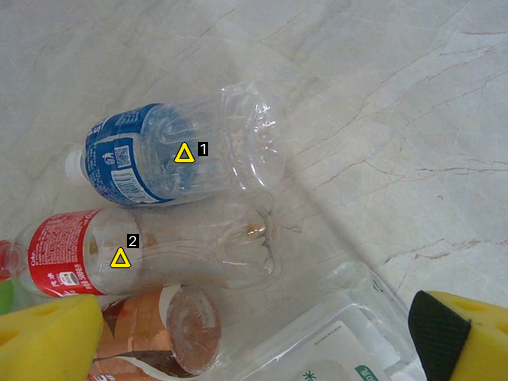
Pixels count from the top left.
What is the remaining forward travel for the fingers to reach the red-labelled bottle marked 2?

3.7 in.

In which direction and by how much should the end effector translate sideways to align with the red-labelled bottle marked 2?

Left 3.4 in.

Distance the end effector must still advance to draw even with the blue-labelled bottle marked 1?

3.7 in.

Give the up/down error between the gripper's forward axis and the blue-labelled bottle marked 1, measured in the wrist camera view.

Up 0.7 in.

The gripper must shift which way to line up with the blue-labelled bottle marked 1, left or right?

Left.

